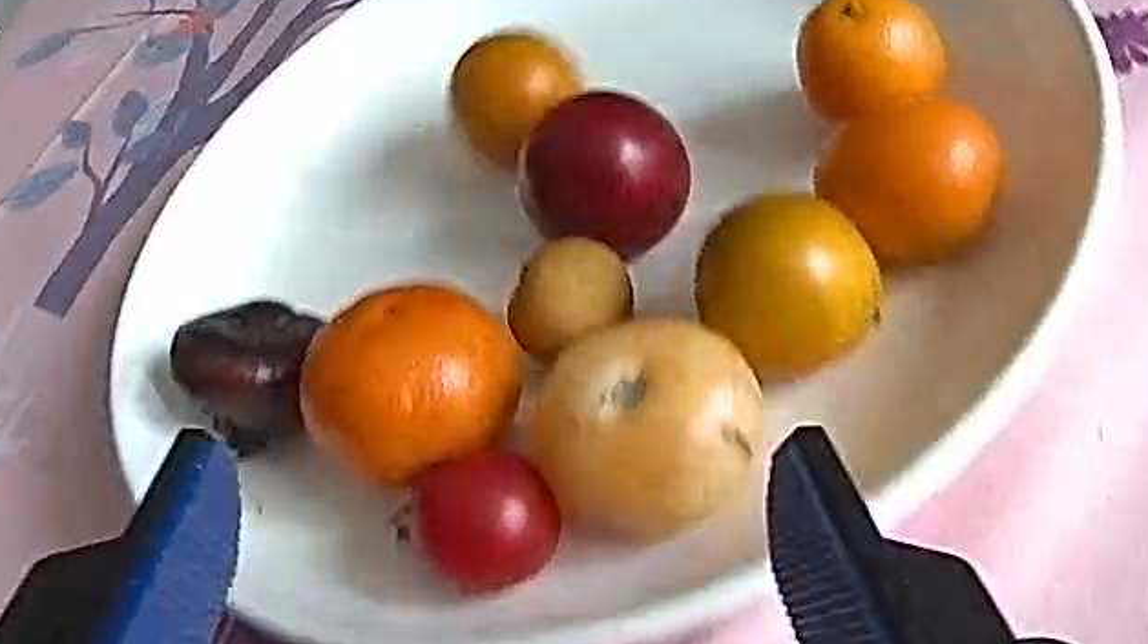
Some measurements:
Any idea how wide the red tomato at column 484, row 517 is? About 0.028 m across.
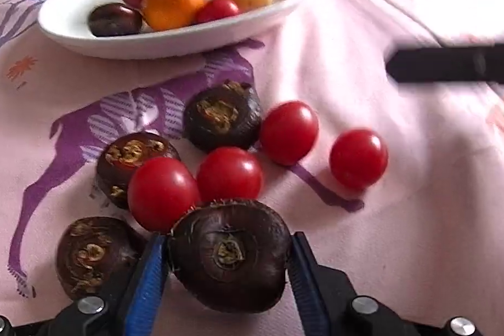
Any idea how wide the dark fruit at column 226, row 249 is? About 0.039 m across.
